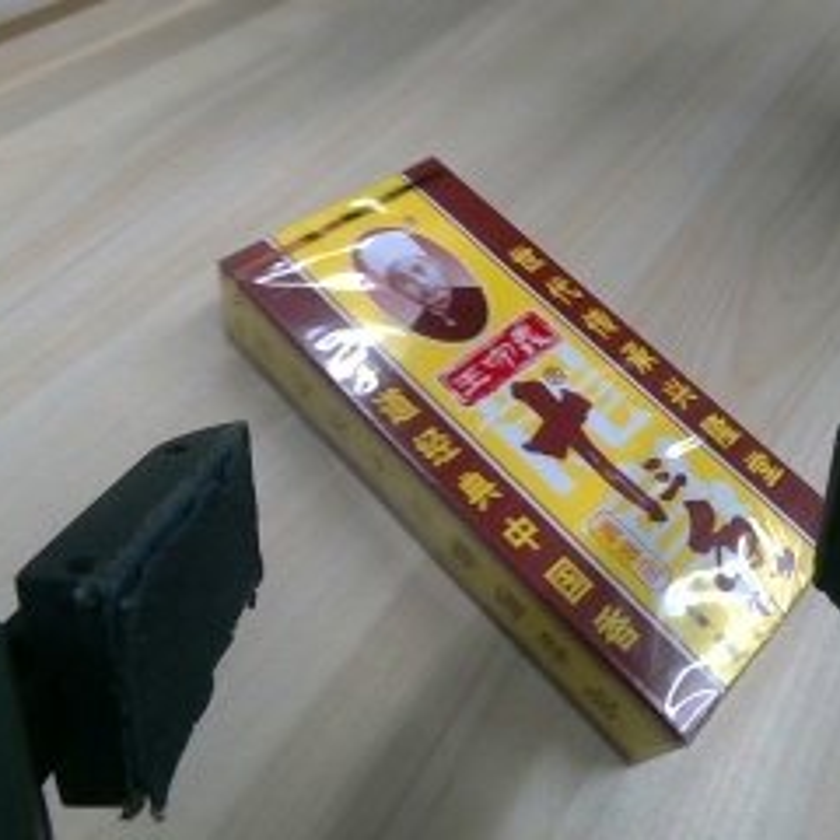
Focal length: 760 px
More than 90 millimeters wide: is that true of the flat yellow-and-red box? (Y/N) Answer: N
